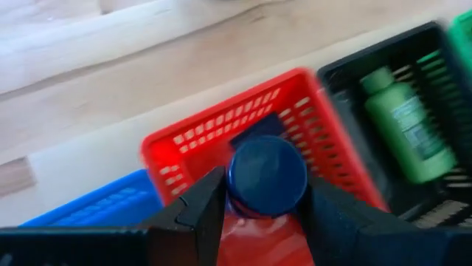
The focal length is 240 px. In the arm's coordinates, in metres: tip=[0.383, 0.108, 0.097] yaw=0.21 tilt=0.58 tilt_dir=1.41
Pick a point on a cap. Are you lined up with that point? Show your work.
Cap: at (268, 180)
Where the gripper would land: (260, 176)
Gap right in the picture: about -0.006 m, ignoring height (the point only appears right of the landing spot because of the viewpoint)
Gap up in the picture: about -0.002 m
Picture right, in the arm's axes = (cos(yaw), sin(yaw)) = (cos(0.21), sin(0.21)) = (0.978, 0.208)
Picture up, in the arm's axes = (-sin(yaw), cos(yaw)) = (-0.208, 0.978)
Move = gap right * picture right + gap up * picture up = -0.006 * (0.978, 0.208) + (-0.002) * (-0.208, 0.978) = (-0.005, -0.003) m
Target = tip + move = (0.383, 0.108) + (-0.005, -0.003) = (0.378, 0.105) m
Distance to move = sqrt((-0.005)^2 + (-0.003)^2) = 0.006 m
Lined up (within 0.02 m)? 0.006 < 0.02, so yes
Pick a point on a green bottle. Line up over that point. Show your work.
Green bottle: at (422, 152)
Where the gripper would land: (260, 176)
Gap right in the picture: about 0.158 m
Gap up in the picture: about 0.020 m
Picture right, in the arm's axes = (cos(yaw), sin(yaw)) = (cos(0.21), sin(0.21)) = (0.978, 0.208)
Picture up, in the arm's axes = (-sin(yaw), cos(yaw)) = (-0.208, 0.978)
Move = gap right * picture right + gap up * picture up = 0.158 * (0.978, 0.208) + 0.020 * (-0.208, 0.978) = (0.150, 0.052) m
Target = tip + move = (0.383, 0.108) + (0.150, 0.052) = (0.533, 0.160) m
Distance to move = sqrt(0.150^2 + 0.052^2) = 0.159 m
Already lined up (within 0.02 m)? 0.159 >= 0.02, so no
